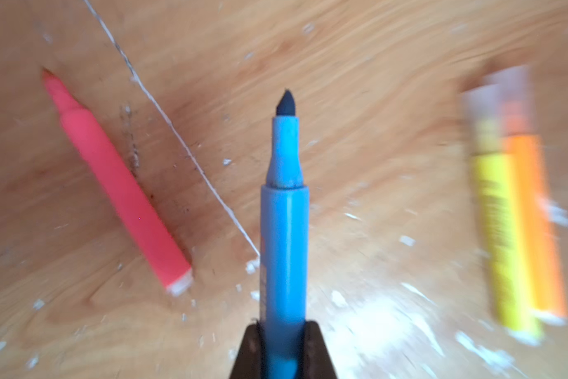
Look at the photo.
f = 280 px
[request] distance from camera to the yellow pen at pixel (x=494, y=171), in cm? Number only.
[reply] 15.6
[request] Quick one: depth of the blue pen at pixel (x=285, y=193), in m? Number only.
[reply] 0.078
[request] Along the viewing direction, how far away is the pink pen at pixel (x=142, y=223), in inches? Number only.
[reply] 5.5
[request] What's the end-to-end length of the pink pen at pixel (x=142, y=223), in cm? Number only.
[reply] 13.3
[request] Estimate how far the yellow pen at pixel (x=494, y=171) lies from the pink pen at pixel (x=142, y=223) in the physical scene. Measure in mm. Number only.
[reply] 193
